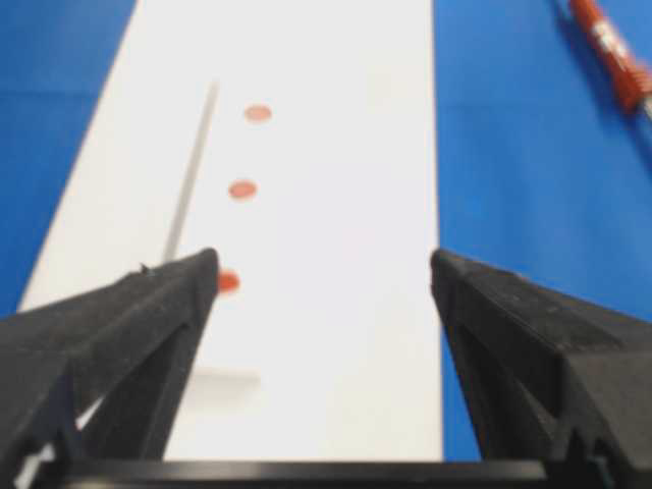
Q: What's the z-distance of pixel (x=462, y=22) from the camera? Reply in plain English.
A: Pixel (x=462, y=22) lies at roughly 491 mm from the camera.
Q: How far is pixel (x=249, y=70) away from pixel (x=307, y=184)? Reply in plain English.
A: Pixel (x=249, y=70) and pixel (x=307, y=184) sit about 107 mm from each other.
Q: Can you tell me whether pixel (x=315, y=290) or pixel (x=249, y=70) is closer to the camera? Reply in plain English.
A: Looking at pixel (x=315, y=290) and pixel (x=249, y=70), the camera sits closer to pixel (x=315, y=290).
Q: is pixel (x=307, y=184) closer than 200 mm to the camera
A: no
